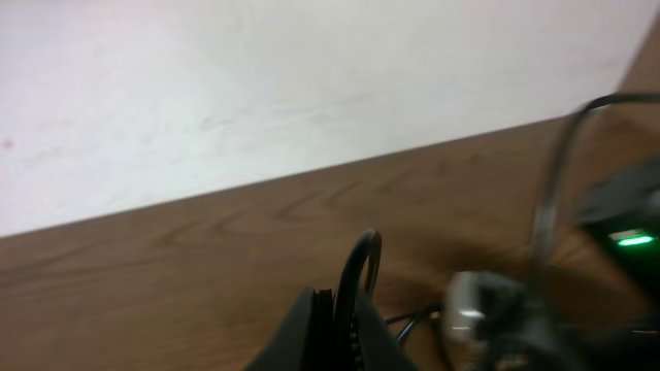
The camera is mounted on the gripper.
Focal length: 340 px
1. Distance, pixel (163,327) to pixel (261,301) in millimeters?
About 131 mm
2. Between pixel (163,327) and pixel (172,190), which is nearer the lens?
Pixel (163,327)
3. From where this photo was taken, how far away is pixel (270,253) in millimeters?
About 537 mm
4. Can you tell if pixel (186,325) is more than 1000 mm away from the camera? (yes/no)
No
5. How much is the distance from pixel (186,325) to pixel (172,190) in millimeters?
About 265 mm
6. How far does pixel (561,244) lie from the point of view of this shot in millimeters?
About 543 mm
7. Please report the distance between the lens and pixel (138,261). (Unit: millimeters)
About 524 mm
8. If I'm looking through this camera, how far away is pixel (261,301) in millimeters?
About 472 mm
